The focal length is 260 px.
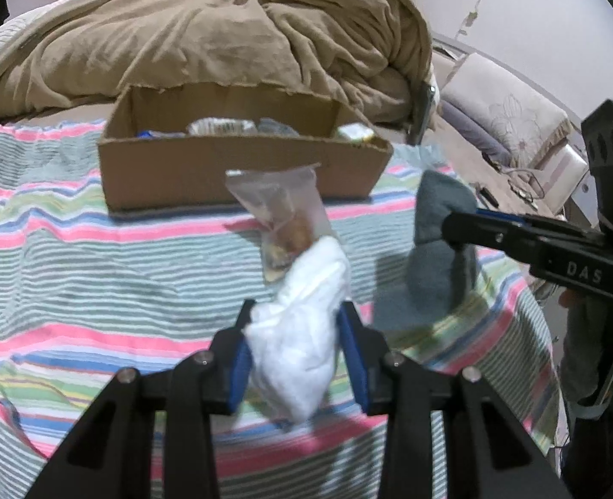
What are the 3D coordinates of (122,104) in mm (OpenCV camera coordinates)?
(-164, -130, 166)

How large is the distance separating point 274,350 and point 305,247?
0.09 m

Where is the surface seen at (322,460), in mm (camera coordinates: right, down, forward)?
(9, 107, 101)

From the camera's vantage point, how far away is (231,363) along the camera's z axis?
77 mm

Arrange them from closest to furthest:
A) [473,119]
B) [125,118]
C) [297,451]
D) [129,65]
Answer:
1. [297,451]
2. [125,118]
3. [129,65]
4. [473,119]

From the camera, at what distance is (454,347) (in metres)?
0.18

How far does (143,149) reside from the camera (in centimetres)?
13.9

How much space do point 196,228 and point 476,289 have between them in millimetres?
274

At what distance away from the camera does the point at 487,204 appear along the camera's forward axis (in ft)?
1.76

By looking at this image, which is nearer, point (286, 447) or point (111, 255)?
point (286, 447)

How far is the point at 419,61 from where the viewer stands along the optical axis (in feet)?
1.59

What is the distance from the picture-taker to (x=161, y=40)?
0.28m

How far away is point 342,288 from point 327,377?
4.5 centimetres

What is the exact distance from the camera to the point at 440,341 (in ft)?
0.61

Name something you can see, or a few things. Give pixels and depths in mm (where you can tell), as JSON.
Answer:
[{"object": "bunched white cloth", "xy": [305, 322], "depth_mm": 107}, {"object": "small clear plastic bag", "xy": [284, 219]}]

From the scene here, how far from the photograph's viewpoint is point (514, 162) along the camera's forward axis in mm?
871

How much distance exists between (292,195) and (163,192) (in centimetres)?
10.0

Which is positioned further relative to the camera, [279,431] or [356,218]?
[356,218]
